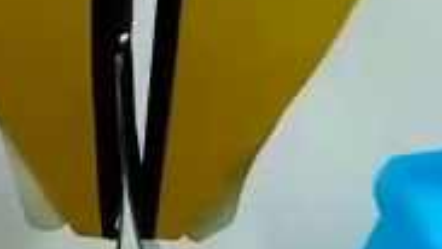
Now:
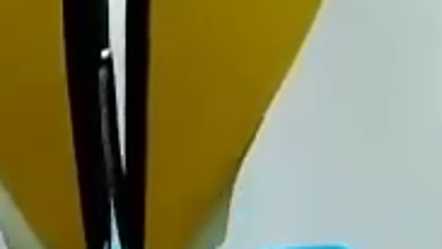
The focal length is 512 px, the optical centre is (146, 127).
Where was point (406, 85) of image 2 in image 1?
out of view
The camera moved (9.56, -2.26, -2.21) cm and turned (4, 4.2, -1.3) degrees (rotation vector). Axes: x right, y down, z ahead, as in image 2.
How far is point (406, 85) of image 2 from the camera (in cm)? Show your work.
In image 1: out of view, so can't triangulate
Estimated depth ≈ 34.2 cm
